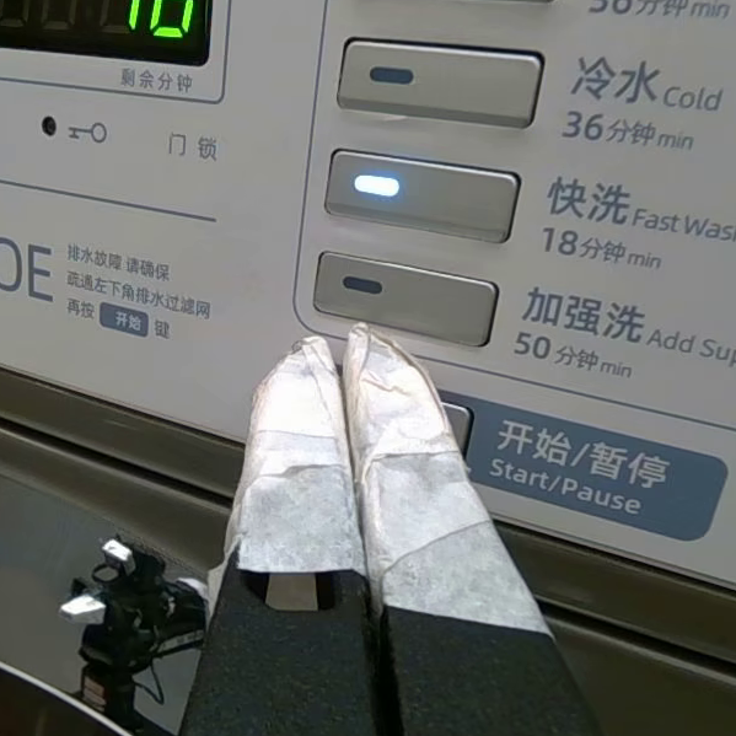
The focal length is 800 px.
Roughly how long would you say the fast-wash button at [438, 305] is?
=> Approximately 3.3 centimeters.
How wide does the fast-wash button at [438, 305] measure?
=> Approximately 1.1 centimeters.
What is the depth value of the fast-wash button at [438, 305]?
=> Approximately 14.2 centimeters.
